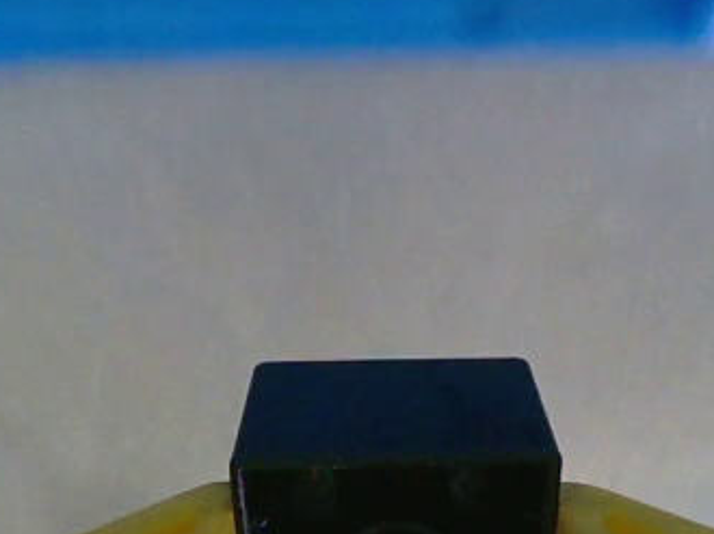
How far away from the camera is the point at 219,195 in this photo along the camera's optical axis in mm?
178

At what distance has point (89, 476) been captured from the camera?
192 millimetres

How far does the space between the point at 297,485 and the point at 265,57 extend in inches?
4.29

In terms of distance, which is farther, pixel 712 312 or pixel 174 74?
pixel 712 312

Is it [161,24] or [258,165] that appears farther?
[258,165]

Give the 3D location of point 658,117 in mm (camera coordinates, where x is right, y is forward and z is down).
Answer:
(65, 179, -32)

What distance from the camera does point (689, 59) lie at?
176mm

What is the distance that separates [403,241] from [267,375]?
0.090m

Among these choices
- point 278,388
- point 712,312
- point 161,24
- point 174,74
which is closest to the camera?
point 278,388

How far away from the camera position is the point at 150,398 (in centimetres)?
18.8

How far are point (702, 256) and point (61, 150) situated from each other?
0.459 feet

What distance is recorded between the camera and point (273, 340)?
0.187 meters

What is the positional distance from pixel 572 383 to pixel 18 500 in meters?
0.126

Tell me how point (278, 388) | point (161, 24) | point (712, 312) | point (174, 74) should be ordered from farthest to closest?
point (712, 312), point (174, 74), point (161, 24), point (278, 388)

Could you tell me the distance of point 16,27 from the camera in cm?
11.5

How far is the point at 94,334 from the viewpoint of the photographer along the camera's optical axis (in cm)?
18.3

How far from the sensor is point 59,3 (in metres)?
0.114

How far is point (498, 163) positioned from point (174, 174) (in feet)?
0.223

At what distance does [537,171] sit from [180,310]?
0.082 m

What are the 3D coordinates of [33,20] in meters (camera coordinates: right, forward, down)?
(-0.044, 0.115, -0.034)

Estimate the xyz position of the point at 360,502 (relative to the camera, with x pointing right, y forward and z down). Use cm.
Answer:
(0.0, 8.4, 2.3)

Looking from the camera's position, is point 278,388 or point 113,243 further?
point 113,243

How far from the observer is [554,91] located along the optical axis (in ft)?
0.579
